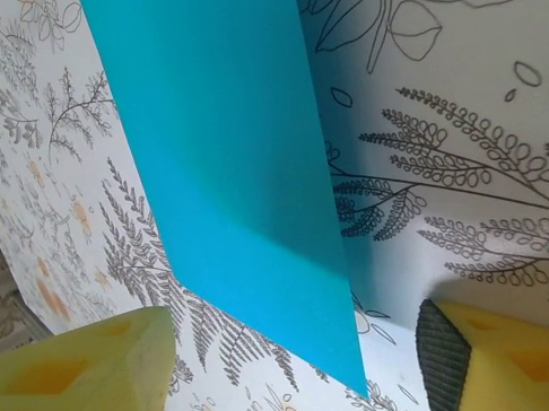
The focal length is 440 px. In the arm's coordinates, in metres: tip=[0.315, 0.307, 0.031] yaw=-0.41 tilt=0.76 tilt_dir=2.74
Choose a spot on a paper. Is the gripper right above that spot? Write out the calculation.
Paper: pixel (211, 111)
Going straight down, the gripper lands at: (324, 302)
Gap right in the picture: about -0.034 m
Gap up in the picture: about 0.038 m
Picture right, in the arm's axes = (cos(yaw), sin(yaw)) = (cos(-0.41), sin(-0.41)) = (0.917, -0.399)
Picture up, in the arm's axes = (-sin(yaw), cos(yaw)) = (0.399, 0.917)
Move = gap right * picture right + gap up * picture up = -0.034 * (0.917, -0.399) + 0.038 * (0.399, 0.917) = (-0.016, 0.048) m
New position = tip + move = (0.315, 0.307) + (-0.016, 0.048) = (0.299, 0.355) m
Length of the move = sqrt((-0.016)^2 + 0.048^2) = 0.051 m
Lined up (within 0.02 m)? 0.051 >= 0.02, so no
